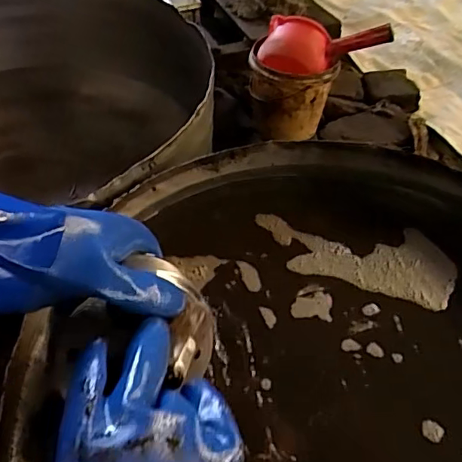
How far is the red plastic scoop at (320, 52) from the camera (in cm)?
104.2
